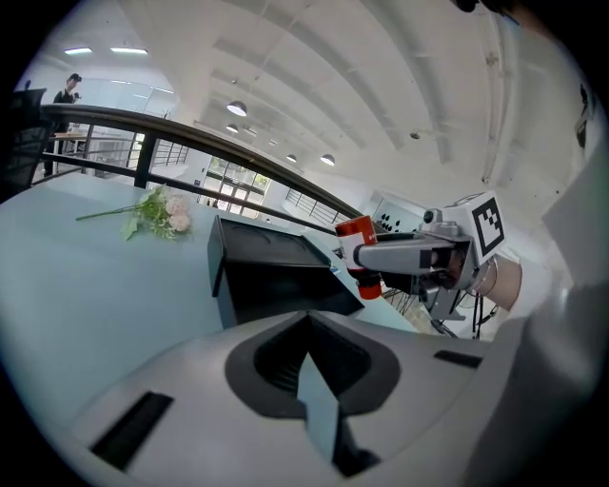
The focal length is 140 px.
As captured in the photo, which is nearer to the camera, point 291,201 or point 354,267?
point 354,267

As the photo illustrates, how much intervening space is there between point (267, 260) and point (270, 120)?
5.531m

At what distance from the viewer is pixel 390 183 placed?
12.606 feet

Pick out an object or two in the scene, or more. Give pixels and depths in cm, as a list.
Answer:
- held bottle (354, 231): 15.0 cm
- box (275, 275): 24.6 cm

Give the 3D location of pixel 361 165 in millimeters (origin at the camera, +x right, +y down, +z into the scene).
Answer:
(2011, -2772, 4568)

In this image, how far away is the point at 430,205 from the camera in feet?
9.837

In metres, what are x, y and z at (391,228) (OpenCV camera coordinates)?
(3.489, -0.545, 5.239)

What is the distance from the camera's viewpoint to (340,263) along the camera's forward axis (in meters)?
0.603

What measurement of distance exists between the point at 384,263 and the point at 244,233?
251 millimetres

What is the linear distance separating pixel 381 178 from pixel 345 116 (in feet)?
7.082

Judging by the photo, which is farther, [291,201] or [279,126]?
[291,201]

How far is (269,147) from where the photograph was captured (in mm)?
4955

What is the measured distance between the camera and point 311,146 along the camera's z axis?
5.180 meters

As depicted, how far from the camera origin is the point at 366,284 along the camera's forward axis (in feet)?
0.539

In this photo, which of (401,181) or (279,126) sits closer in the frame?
(401,181)

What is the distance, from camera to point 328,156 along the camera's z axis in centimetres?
457.4

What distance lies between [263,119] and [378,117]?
3.518 meters

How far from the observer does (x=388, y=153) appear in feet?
12.481
